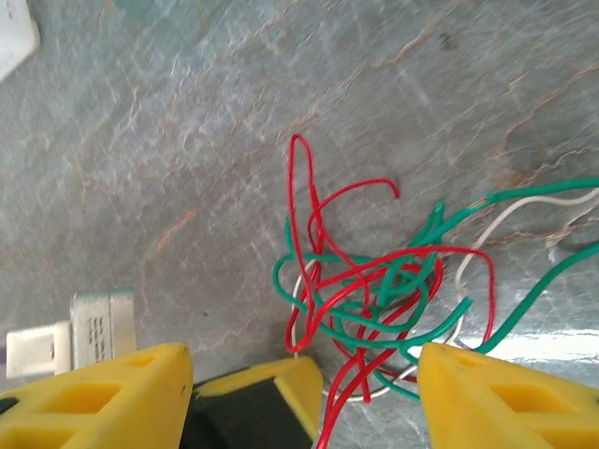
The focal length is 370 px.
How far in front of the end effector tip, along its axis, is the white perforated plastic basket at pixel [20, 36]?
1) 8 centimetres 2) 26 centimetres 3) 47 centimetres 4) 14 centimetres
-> 2
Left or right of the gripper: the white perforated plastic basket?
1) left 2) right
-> 1
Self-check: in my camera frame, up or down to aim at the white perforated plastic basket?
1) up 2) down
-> 1
